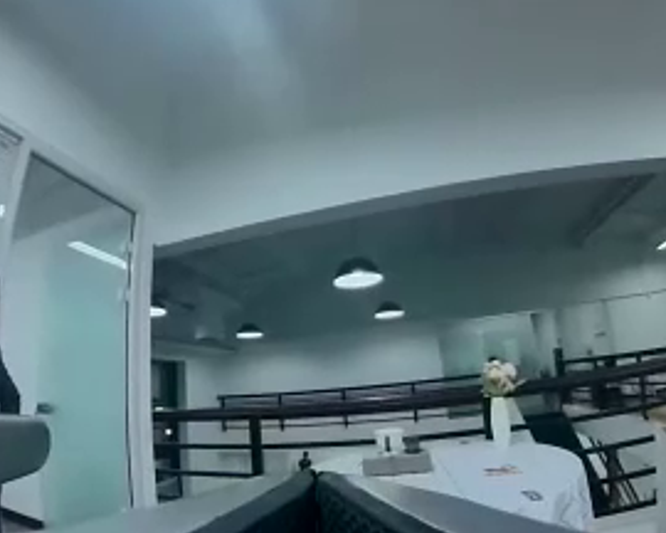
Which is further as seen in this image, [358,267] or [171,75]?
[358,267]

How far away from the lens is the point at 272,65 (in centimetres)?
271.6

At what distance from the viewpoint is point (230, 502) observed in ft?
0.265

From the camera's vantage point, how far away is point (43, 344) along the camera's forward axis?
2042mm

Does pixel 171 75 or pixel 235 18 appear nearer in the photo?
pixel 235 18

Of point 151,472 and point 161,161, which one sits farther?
point 161,161

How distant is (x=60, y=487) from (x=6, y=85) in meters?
2.464

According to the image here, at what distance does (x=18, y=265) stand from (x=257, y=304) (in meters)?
4.112

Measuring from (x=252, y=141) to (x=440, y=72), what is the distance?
1.363 meters

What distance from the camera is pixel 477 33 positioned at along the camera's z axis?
7.691 ft

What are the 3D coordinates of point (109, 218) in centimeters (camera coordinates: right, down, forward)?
(-144.3, -33.1, 220.3)

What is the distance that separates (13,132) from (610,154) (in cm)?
323.4

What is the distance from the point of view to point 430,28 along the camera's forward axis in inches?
96.17

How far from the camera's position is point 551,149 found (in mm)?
1996

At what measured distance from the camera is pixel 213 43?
251.3 centimetres

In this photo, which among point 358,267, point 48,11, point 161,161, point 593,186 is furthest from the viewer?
point 593,186

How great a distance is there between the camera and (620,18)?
210.4 centimetres

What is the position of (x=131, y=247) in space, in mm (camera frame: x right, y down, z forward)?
(-1321, -137, 2281)

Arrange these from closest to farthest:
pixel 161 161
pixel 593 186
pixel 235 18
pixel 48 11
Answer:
pixel 48 11
pixel 235 18
pixel 161 161
pixel 593 186

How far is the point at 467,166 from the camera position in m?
2.097

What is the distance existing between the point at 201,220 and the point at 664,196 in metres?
6.042

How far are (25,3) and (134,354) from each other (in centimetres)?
228.6

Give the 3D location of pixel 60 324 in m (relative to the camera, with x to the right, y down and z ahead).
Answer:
(-1.792, 0.356, 2.100)
